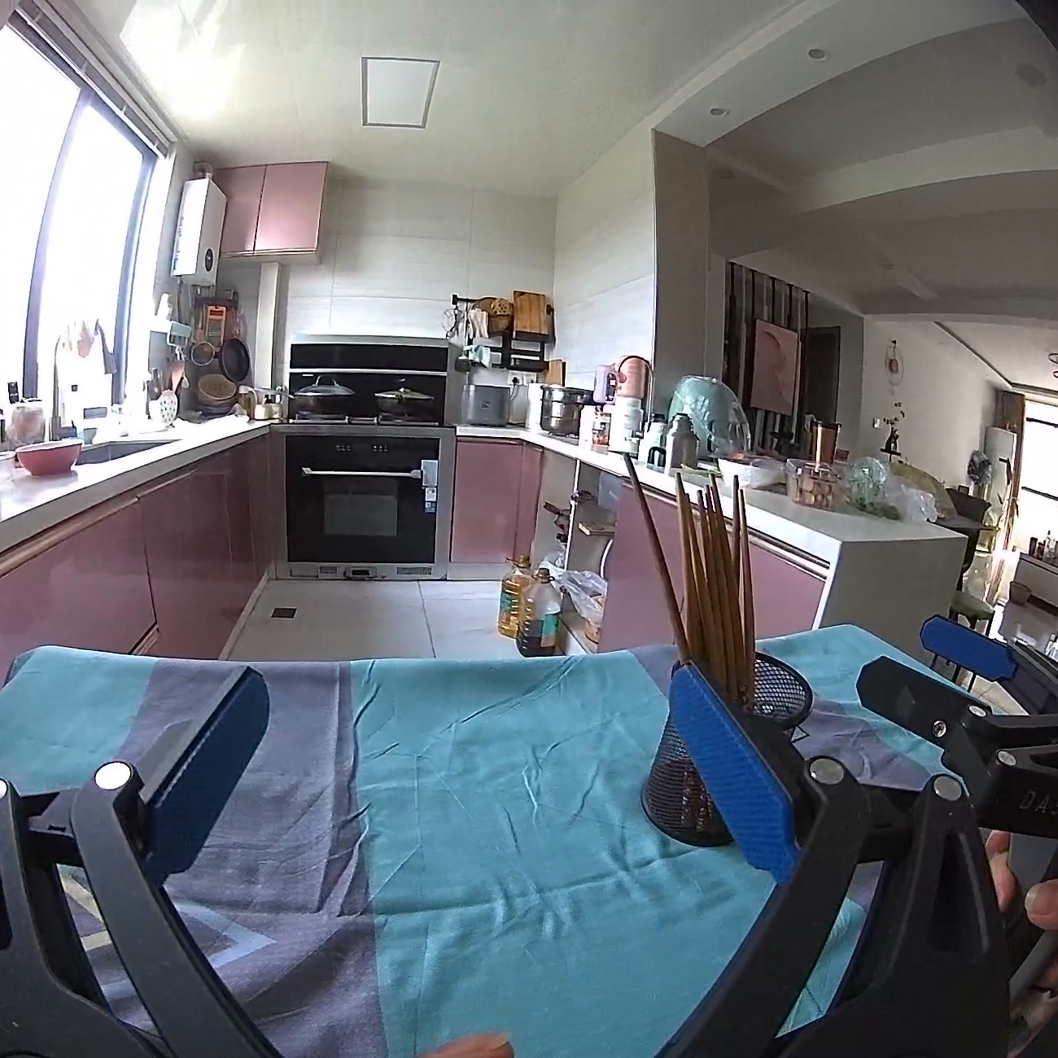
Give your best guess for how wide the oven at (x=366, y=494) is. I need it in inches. 31.5 inches
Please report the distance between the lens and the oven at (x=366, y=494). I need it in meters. 2.341 meters
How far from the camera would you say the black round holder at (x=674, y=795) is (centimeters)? 23.9 centimeters
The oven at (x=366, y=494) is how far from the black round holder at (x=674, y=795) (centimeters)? 220.7 centimeters
